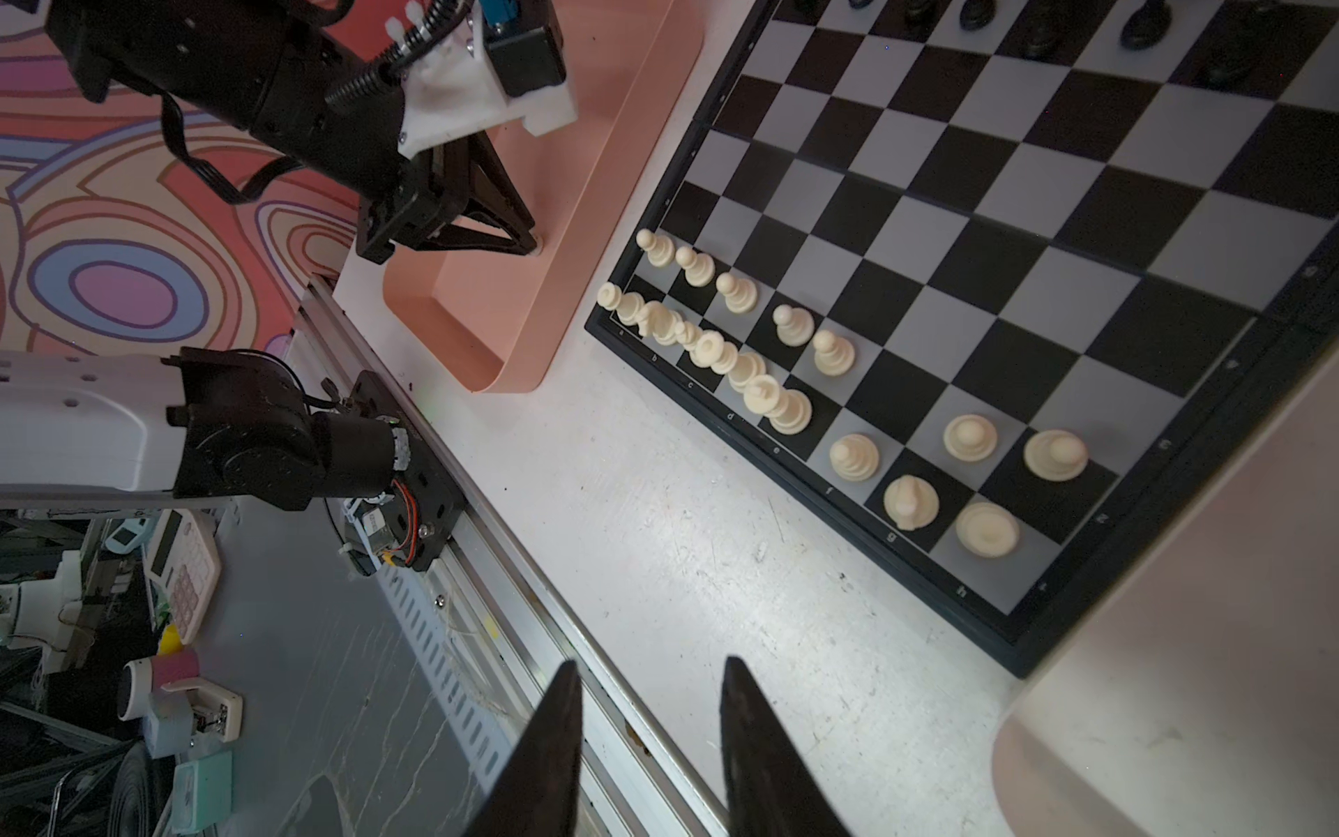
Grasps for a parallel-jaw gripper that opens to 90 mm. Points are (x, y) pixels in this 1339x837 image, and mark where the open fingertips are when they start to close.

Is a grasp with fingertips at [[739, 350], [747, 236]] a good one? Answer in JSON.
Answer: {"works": false, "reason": "blocked"}

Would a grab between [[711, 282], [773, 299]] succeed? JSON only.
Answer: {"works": true}

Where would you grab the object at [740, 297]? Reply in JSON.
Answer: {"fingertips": [[713, 288], [769, 301]]}

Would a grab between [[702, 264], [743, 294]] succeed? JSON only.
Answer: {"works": false, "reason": "finger_hits_object"}

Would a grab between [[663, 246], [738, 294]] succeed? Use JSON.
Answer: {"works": false, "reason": "blocked"}

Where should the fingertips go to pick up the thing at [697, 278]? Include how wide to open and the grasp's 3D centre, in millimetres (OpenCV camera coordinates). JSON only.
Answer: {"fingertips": [[689, 292], [711, 247]], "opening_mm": 24, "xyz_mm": [28, -70, 241]}

